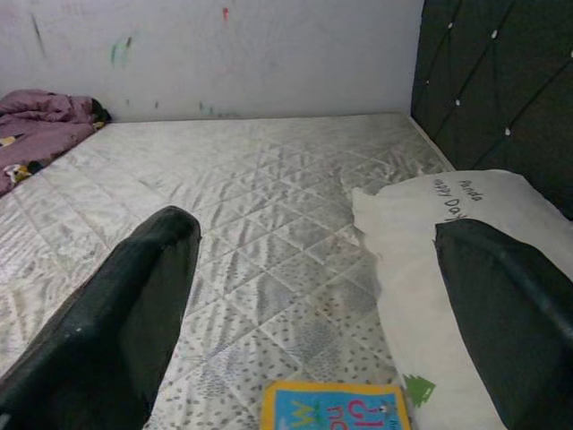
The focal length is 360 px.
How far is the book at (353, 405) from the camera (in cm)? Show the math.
Actual span ≈ 19.0 cm
Edges: (262, 405), (405, 405)
Span in the image = 405 - 262 = 143 px
Distance from the camera = focal length × actual span / span in the image = 360 × 19.0 / 143 = 47.8 cm
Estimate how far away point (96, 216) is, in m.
0.92
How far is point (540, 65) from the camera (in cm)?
67.3
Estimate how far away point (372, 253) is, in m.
0.64
